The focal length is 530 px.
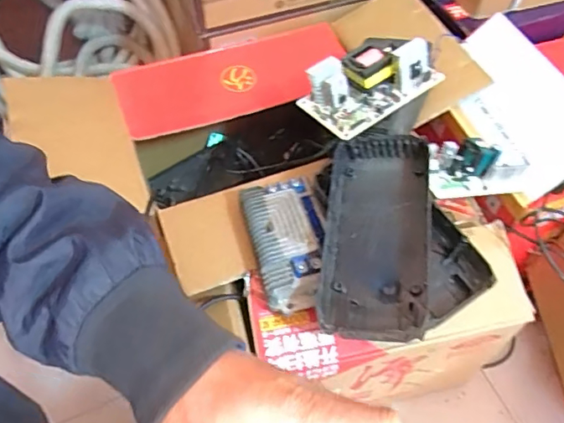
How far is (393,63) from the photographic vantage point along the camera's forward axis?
2.113 ft

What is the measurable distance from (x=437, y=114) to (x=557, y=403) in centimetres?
51.0

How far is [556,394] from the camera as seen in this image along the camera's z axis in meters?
0.855

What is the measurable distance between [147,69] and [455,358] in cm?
60.1

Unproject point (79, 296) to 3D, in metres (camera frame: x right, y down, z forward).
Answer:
(-0.110, 0.045, 0.297)

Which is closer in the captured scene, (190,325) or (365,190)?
(190,325)

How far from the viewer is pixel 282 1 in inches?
32.79

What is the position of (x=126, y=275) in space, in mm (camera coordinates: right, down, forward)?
(-89, 36, 311)

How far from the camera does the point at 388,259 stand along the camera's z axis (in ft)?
1.754

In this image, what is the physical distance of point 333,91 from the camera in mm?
660

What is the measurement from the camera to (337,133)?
646mm

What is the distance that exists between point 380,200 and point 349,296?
10.7 centimetres

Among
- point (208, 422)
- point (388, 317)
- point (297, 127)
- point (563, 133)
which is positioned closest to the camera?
point (208, 422)

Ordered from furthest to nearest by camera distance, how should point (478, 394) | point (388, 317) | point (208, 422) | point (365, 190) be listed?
point (478, 394), point (365, 190), point (388, 317), point (208, 422)

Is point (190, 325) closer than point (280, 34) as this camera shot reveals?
Yes

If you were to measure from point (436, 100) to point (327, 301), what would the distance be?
0.398 m

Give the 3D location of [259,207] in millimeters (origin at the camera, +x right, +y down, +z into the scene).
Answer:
(-25, -6, 602)

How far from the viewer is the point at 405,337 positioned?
1.563ft

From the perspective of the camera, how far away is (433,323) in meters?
0.543

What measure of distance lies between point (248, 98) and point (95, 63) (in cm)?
54.8

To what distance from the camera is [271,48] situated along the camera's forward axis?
2.808ft

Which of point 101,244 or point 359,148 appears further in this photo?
point 359,148

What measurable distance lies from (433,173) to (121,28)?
83.7cm
